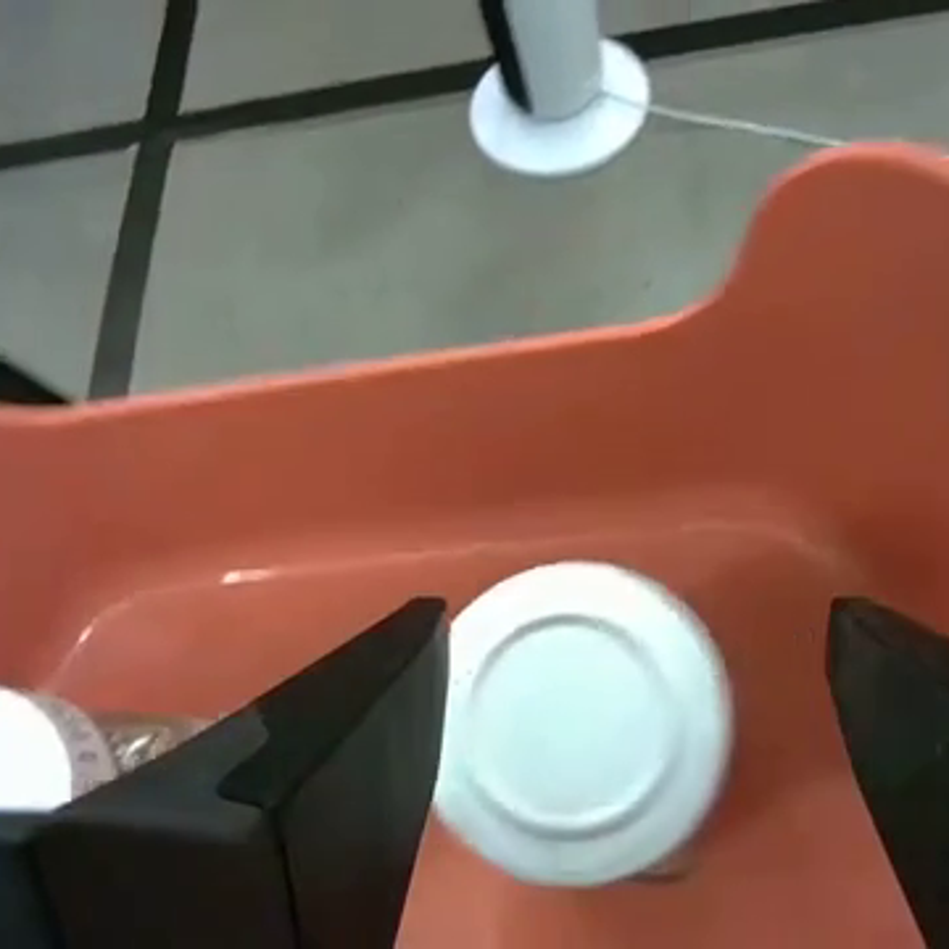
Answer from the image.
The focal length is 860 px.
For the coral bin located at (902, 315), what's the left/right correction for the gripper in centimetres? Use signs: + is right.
+5.0
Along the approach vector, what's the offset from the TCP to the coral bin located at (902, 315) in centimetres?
5.7
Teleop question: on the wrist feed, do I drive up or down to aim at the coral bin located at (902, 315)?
up
